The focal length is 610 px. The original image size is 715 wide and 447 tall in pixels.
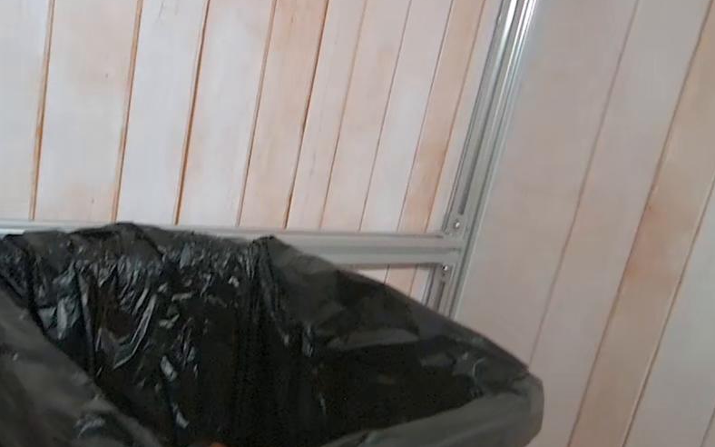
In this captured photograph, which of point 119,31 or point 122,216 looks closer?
point 119,31

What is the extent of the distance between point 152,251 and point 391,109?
1.232 ft

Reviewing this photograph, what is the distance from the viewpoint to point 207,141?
1.948 feet

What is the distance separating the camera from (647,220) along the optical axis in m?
0.74

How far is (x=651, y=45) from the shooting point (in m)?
0.75

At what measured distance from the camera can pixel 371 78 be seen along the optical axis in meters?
0.72

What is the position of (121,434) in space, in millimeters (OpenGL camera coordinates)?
(-92, -76, -224)

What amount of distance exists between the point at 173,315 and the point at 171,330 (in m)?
0.01

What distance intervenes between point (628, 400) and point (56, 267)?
641 millimetres

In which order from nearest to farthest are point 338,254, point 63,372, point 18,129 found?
point 63,372
point 18,129
point 338,254

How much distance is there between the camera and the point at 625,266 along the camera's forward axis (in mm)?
757

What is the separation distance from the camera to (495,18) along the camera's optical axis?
83.4 cm

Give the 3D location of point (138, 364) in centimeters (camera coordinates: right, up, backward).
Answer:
(-18.0, -10.8, -47.3)

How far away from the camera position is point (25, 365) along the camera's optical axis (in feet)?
0.83

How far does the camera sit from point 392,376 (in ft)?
1.50

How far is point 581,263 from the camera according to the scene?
0.79m

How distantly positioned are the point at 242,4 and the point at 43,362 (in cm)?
41.5

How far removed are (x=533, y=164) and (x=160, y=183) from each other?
491 millimetres

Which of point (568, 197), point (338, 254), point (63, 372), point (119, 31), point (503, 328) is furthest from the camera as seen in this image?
point (503, 328)

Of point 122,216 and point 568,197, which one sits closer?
point 122,216

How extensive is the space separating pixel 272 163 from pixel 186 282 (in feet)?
0.63

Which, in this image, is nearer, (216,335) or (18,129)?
(18,129)

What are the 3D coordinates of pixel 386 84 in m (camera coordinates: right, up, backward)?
(0.028, 0.152, -0.739)
